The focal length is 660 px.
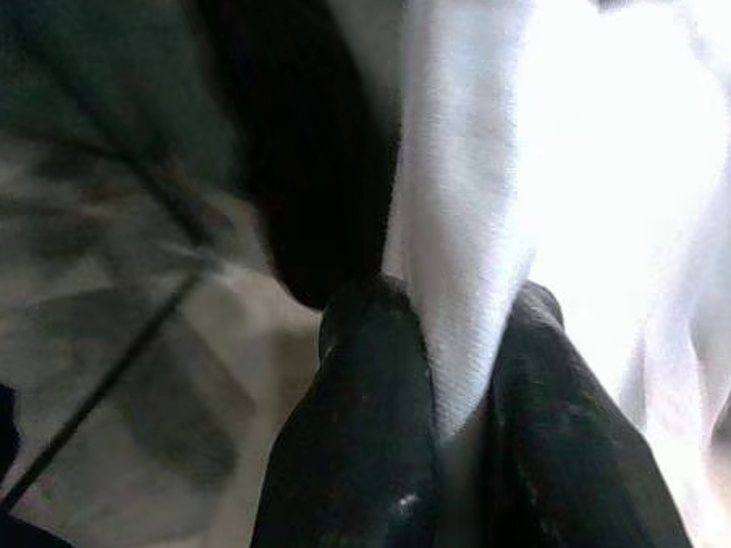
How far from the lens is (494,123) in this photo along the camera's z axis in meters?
0.069

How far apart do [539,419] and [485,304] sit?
0.013 m

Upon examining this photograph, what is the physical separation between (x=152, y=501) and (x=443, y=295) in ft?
2.930

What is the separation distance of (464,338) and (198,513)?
0.868 metres

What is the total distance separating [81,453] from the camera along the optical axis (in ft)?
2.952

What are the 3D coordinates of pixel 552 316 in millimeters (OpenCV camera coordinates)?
(20, 5, 69)

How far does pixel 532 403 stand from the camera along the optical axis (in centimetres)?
6.0

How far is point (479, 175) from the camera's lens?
68 millimetres

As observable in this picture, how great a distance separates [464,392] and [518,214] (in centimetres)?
1.9

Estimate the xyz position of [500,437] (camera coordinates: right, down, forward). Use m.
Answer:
(0.013, 0.016, 0.061)

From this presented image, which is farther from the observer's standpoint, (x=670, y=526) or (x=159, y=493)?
(x=159, y=493)

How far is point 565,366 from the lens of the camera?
0.063m

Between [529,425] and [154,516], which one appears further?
[154,516]

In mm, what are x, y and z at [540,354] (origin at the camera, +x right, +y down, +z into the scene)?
(17, 8, 64)

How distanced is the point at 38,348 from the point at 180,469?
0.304 m

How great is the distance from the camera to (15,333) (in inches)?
39.51

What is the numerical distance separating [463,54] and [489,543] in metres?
0.051

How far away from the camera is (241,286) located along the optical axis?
1014 mm

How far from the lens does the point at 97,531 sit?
853 millimetres

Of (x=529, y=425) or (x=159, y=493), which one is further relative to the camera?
(x=159, y=493)

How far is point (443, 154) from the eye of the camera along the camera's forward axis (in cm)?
7.0
